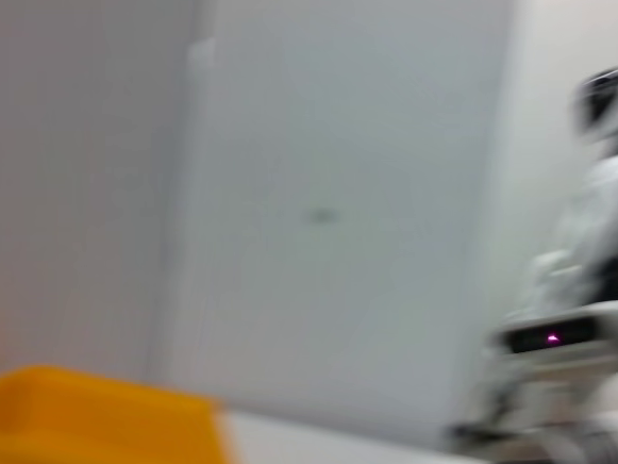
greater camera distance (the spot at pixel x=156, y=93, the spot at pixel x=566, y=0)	The spot at pixel x=566, y=0
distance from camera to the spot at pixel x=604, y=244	1781 mm
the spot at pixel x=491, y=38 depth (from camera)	777 mm
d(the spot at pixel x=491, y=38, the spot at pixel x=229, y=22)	329 mm
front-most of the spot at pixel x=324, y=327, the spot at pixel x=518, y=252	The spot at pixel x=324, y=327
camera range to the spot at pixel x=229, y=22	841 mm
